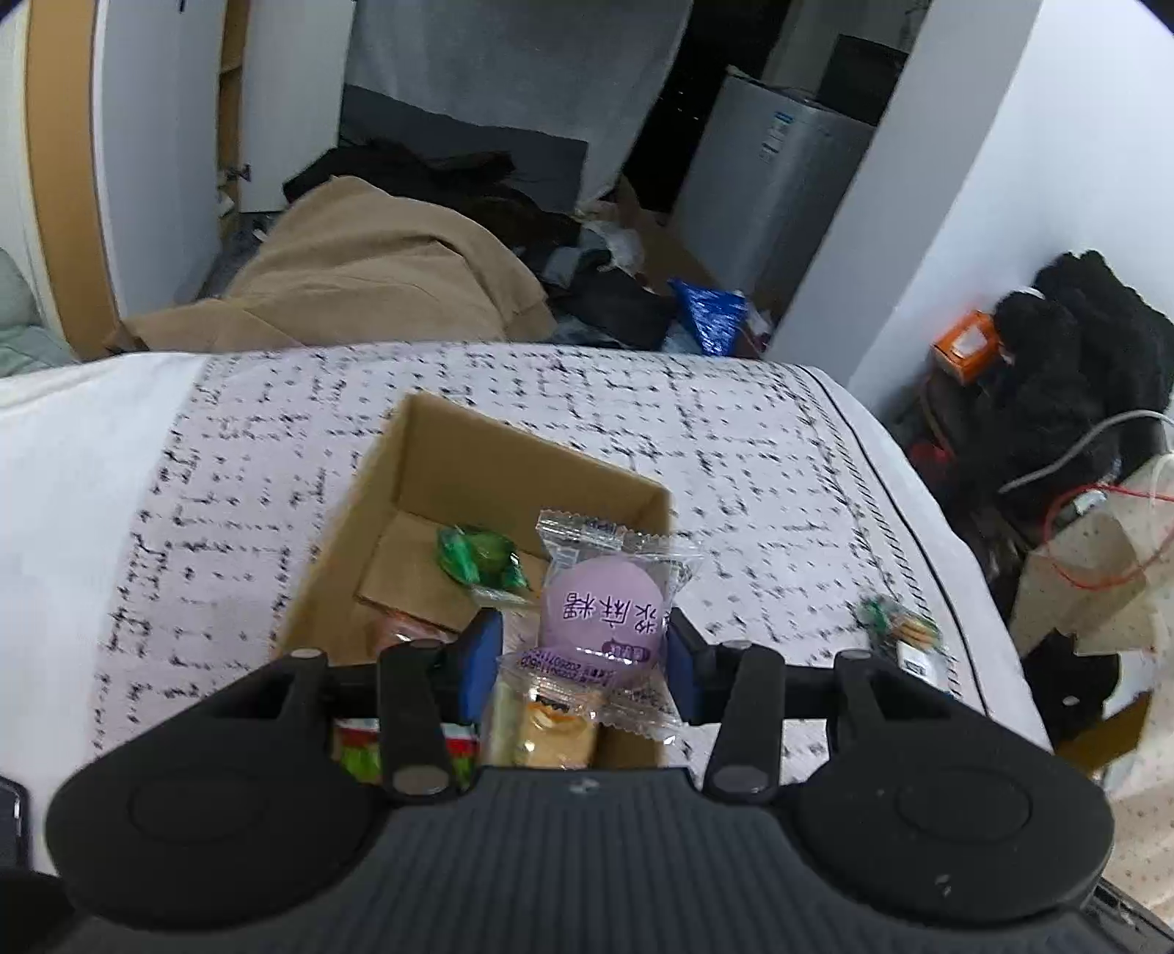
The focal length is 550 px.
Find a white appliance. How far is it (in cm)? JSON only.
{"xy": [778, 191], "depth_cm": 113.4}
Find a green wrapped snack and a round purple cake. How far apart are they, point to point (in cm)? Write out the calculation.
Green wrapped snack: at (478, 558), depth ~ 29.0 cm
Round purple cake: at (606, 613), depth ~ 13.4 cm
Offset in the image plane ~ 6.3 cm
Depth offset = 29.0 - 13.4 = 15.6 cm
Distance = sqrt(offset in the image plane**2 + depth offset**2) = sqrt(6.3**2 + 15.6**2) = 16.8 cm
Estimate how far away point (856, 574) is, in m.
0.413
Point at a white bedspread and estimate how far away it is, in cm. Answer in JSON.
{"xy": [734, 456], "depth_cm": 46.7}
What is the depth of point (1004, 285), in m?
0.782
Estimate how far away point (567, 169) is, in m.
1.626
